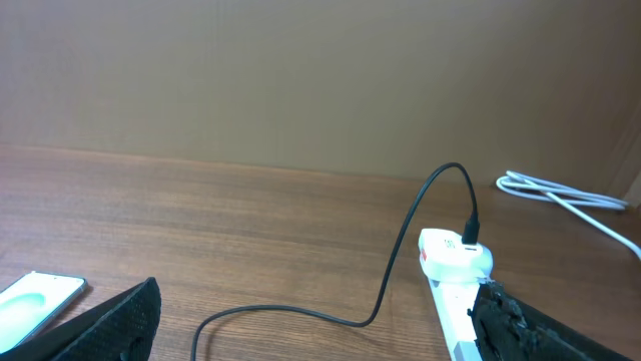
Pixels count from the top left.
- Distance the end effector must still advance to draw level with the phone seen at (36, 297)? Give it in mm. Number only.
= 160
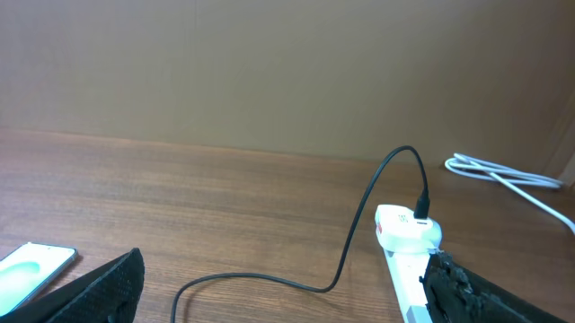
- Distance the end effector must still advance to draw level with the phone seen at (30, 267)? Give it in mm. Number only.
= 157
